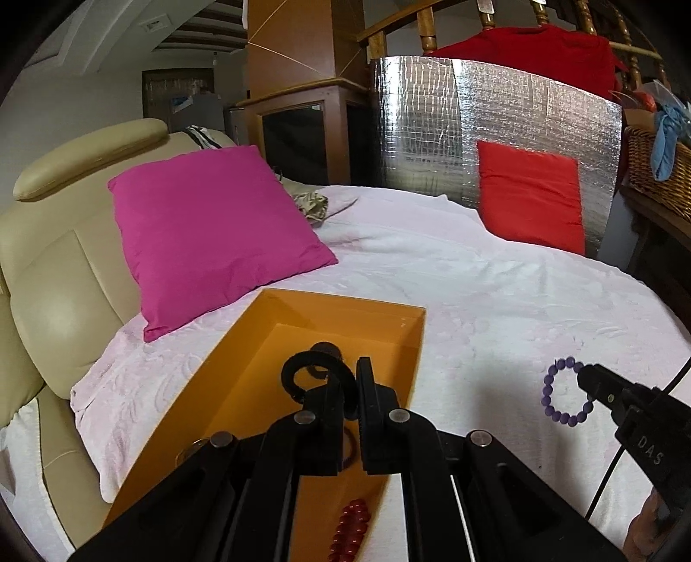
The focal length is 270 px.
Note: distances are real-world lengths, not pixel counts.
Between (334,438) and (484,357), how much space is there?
0.919 feet

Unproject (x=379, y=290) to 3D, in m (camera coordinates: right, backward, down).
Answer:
(0.057, -0.429, -0.010)

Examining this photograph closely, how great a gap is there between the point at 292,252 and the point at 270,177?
0.197 m

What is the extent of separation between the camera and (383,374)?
10.83 inches

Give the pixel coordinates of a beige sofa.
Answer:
(48, 268)

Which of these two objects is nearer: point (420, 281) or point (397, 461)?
point (397, 461)

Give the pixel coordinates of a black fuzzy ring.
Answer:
[309,374]

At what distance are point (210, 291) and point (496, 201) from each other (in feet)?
2.687

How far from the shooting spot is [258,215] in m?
0.458

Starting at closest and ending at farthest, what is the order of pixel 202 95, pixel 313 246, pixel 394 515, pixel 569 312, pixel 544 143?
pixel 394 515, pixel 569 312, pixel 313 246, pixel 544 143, pixel 202 95

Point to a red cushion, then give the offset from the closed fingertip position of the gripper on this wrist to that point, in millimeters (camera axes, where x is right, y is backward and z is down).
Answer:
(529, 199), offset (591, -524, -345)

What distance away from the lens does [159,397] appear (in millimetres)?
267

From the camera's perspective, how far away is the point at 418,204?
0.622 meters

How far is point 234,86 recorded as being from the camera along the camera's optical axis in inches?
139.14

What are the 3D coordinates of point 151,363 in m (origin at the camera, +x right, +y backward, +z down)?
(-0.292, -0.314, 0.101)

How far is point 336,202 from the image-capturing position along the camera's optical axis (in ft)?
2.040

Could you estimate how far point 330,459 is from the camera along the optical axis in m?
0.063

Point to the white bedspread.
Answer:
(497, 281)

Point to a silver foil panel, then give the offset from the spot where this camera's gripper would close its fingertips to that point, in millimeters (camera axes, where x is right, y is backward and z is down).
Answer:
[497,117], offset (550, -543, -679)

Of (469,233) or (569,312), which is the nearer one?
(569,312)

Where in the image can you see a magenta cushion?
[212, 234]

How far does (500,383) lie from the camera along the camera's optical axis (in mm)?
254

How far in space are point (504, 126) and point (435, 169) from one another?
1.108ft
